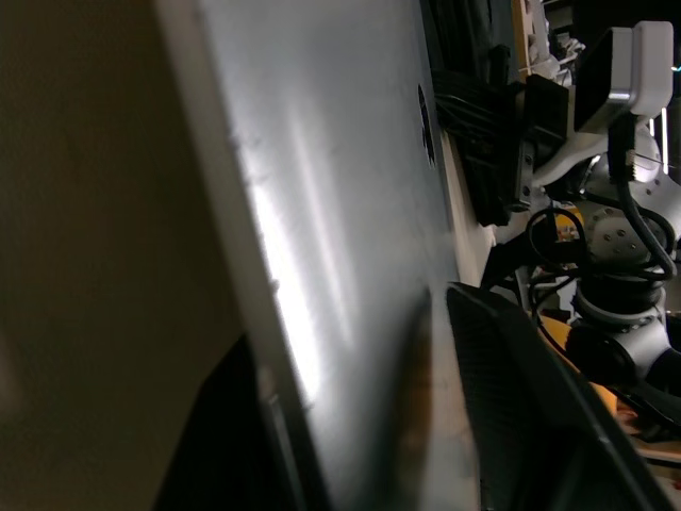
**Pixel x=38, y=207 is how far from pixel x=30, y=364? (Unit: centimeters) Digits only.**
3.0

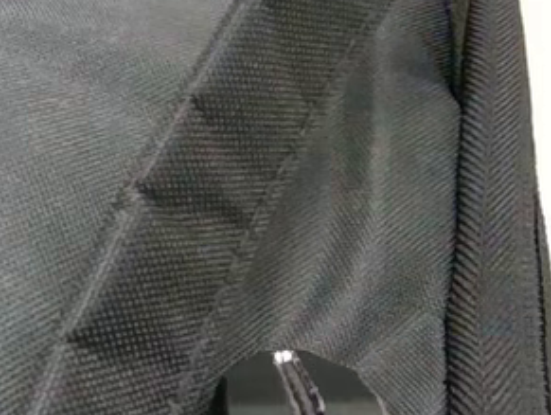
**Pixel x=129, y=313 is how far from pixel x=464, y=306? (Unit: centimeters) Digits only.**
5.3

